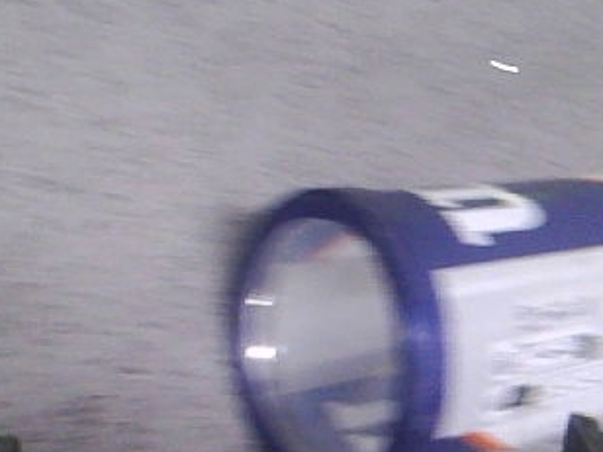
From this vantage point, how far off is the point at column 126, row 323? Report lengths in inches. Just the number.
9.9
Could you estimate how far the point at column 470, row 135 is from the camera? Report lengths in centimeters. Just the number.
35.2
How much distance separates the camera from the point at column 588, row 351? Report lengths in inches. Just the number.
9.2
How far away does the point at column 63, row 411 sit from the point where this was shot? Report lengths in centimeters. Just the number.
23.4
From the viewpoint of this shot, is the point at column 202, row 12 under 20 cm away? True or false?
False.
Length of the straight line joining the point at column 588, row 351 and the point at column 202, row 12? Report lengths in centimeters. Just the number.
15.8
